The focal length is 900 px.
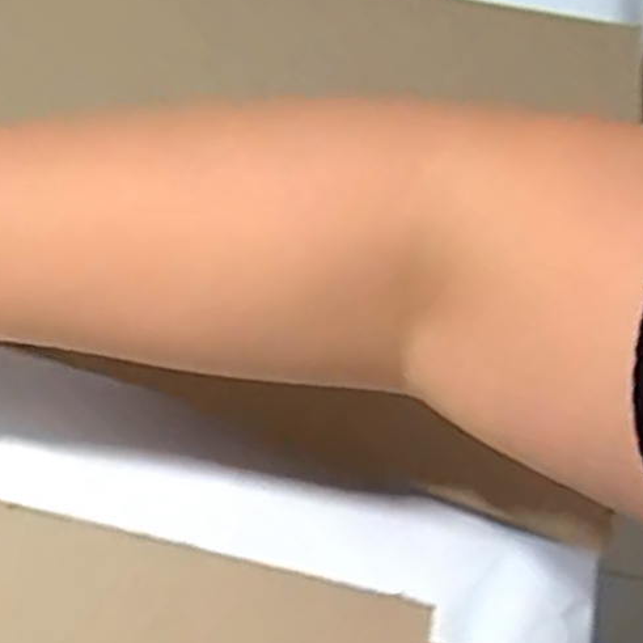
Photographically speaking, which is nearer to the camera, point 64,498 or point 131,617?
point 131,617

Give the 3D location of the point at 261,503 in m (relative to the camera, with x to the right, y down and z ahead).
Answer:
(-0.026, 0.079, 0.402)

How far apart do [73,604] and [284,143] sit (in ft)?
0.505

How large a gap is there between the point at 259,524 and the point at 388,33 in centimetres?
29.1

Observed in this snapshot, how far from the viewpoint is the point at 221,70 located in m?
0.527

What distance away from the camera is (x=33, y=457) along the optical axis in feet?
1.341

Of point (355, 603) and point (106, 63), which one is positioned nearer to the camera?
point (355, 603)

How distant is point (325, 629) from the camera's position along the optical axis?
0.925ft

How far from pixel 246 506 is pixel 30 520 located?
5.03 inches

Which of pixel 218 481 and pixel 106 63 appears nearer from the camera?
pixel 218 481

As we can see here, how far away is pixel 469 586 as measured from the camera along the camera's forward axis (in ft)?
1.291

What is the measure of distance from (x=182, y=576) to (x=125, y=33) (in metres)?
0.342

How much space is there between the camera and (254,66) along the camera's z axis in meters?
0.530

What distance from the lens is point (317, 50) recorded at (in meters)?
0.529

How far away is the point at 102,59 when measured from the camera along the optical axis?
0.512 metres

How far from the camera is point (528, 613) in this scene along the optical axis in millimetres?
390

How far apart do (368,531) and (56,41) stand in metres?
0.316

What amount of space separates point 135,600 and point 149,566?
0.035 ft

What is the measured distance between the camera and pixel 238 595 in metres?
0.285

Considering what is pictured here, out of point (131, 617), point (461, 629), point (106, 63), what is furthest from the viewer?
point (106, 63)

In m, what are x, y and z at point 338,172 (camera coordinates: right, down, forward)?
(0.005, -0.043, 0.254)

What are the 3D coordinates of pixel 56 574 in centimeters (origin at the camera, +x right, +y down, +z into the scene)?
(-8.1, 7.7, 28.4)

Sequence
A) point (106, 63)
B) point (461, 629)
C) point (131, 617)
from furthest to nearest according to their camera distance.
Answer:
point (106, 63) → point (461, 629) → point (131, 617)
